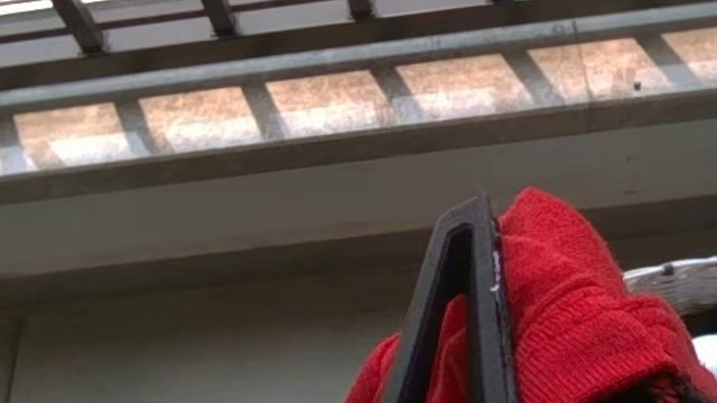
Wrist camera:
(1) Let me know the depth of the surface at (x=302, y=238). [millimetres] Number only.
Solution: 969
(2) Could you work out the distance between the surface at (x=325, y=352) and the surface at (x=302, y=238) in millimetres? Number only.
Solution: 135
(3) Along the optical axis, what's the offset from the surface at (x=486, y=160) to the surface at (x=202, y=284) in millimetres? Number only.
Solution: 206
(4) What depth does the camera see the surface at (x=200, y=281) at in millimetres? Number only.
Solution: 1045
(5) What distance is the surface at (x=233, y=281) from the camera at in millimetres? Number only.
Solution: 1046
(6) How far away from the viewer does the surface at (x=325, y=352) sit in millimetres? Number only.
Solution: 981
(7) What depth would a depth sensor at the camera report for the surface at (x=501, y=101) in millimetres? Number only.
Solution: 790
